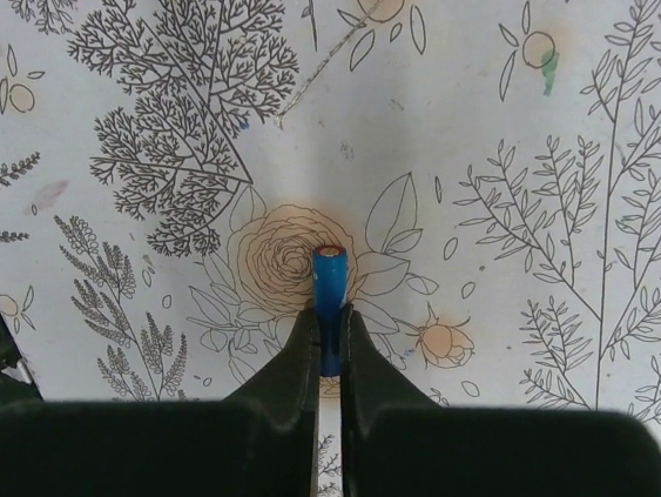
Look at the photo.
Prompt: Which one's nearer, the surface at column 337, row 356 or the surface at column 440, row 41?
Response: surface at column 440, row 41

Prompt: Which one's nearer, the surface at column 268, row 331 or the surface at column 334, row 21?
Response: surface at column 334, row 21

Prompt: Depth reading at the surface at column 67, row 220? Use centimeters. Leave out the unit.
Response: 14.5

